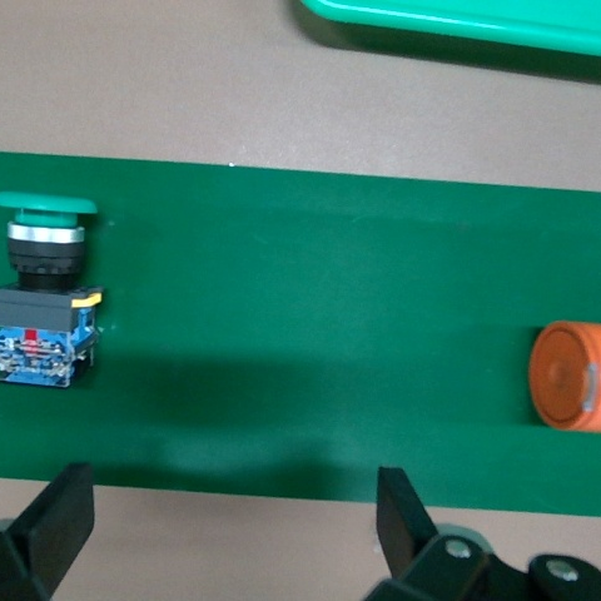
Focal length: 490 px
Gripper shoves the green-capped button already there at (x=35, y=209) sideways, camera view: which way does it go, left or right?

left

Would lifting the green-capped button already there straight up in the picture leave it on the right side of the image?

no

